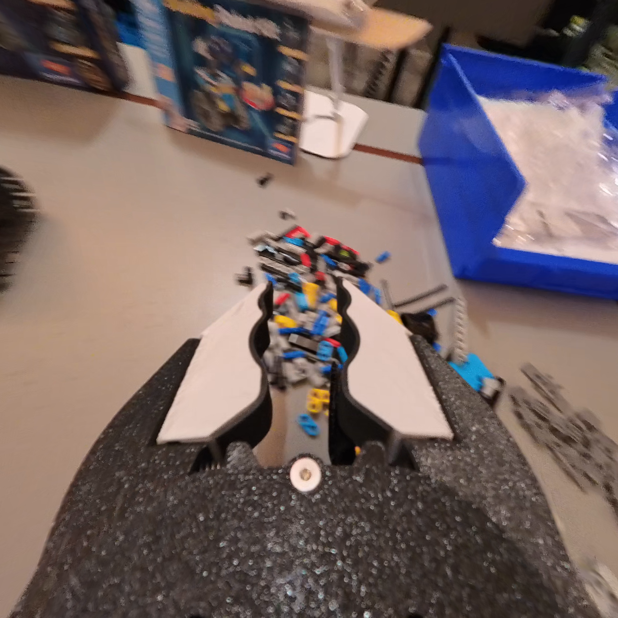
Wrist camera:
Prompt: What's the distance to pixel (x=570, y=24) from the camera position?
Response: 117.7 centimetres.

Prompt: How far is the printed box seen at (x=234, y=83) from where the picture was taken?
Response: 28.5 centimetres.

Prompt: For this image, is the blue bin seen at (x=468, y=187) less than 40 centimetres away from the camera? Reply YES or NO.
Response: YES.

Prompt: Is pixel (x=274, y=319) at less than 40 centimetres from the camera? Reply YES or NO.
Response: YES.

